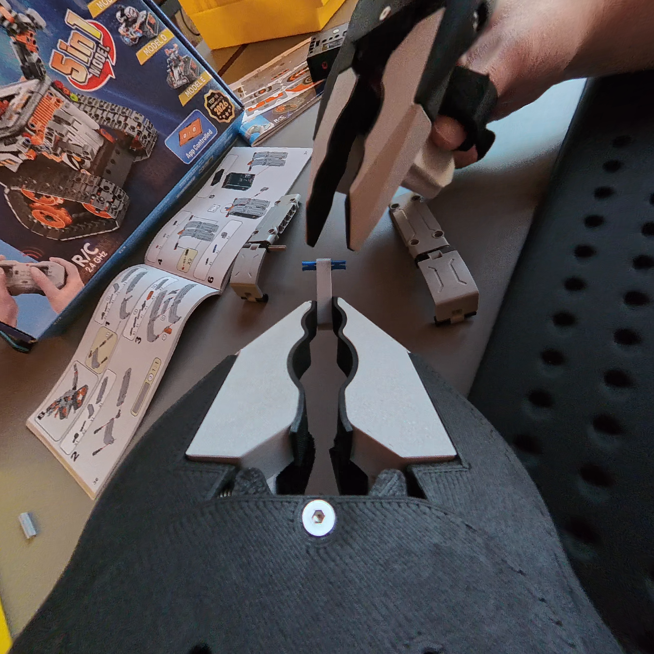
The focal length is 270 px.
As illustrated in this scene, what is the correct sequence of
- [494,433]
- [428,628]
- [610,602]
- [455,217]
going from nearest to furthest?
1. [428,628]
2. [494,433]
3. [610,602]
4. [455,217]

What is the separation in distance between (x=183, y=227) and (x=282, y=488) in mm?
272

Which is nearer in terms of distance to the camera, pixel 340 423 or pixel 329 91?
pixel 340 423

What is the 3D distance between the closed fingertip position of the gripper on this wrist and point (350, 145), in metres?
0.098

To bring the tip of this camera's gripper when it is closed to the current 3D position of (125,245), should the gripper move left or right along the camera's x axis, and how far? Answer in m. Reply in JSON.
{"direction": "left", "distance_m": 0.201}

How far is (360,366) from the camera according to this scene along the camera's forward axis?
0.090 metres

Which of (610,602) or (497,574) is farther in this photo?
(610,602)

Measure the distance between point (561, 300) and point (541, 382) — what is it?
4.6 cm

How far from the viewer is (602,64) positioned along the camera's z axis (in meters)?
0.174

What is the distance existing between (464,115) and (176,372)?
255 millimetres

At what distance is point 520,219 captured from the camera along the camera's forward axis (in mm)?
188

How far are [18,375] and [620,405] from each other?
481 millimetres

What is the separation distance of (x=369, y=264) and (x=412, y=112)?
0.104 meters

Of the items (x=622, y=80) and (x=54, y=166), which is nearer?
(x=622, y=80)

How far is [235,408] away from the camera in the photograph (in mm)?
76

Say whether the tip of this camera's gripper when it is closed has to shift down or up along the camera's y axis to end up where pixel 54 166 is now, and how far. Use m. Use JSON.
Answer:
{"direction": "up", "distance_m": 0.126}

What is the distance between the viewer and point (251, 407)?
0.076 meters

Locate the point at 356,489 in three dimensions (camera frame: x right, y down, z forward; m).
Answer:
(0.016, 0.090, 0.152)

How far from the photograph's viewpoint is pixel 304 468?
0.164 m

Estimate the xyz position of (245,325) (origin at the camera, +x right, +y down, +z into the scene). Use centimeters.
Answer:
(-6.7, -0.1, 22.4)

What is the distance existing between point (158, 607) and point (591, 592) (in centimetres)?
14.2

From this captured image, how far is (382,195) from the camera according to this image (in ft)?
0.426

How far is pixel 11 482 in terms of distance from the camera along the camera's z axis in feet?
0.758

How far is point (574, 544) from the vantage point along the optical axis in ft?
0.340

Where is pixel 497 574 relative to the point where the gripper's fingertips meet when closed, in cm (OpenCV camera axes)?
(2.7, 5.3, -10.9)

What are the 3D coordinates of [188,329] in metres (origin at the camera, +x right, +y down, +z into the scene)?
(-0.122, 0.002, 0.241)

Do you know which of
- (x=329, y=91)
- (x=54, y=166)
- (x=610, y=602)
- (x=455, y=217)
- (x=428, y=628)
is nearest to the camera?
(x=428, y=628)
